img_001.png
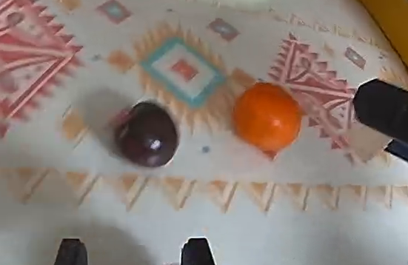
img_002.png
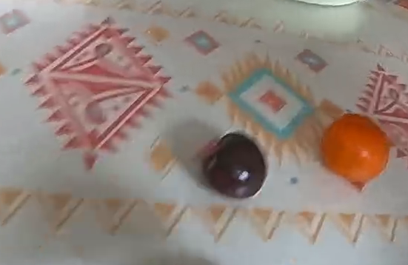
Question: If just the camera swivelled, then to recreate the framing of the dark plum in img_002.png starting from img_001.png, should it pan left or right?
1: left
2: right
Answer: 1

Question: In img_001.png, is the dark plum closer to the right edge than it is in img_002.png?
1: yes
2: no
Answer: 2

